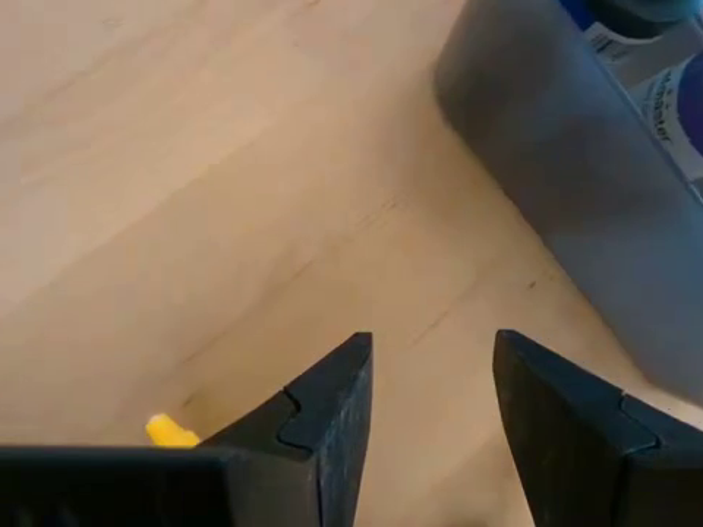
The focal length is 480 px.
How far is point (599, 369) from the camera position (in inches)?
7.75

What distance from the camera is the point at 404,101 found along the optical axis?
7.33 inches

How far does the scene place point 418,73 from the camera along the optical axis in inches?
7.39

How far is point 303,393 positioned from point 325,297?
10.5 cm

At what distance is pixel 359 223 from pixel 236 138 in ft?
0.18

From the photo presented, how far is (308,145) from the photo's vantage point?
0.18m

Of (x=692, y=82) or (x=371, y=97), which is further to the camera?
(x=371, y=97)

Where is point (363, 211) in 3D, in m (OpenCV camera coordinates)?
(0.005, -0.020, 0.181)

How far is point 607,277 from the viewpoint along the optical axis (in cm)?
16.9

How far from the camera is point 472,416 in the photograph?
0.607 ft

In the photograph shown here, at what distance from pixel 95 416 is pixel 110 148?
91 millimetres

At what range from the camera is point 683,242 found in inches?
4.81

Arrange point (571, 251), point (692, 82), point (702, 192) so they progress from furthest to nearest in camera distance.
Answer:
point (702, 192), point (571, 251), point (692, 82)

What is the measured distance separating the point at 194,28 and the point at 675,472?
0.19 metres

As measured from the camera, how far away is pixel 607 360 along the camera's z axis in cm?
19.7

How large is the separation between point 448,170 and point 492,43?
0.06m

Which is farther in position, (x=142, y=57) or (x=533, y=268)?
(x=533, y=268)

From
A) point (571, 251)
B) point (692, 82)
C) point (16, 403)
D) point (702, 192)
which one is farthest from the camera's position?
point (702, 192)

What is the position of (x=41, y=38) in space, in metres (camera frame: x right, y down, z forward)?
(-0.104, -0.075, 0.163)

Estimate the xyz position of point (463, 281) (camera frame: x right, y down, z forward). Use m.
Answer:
(0.045, 0.007, 0.187)

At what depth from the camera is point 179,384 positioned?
166 millimetres

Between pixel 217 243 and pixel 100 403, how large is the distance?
0.216ft
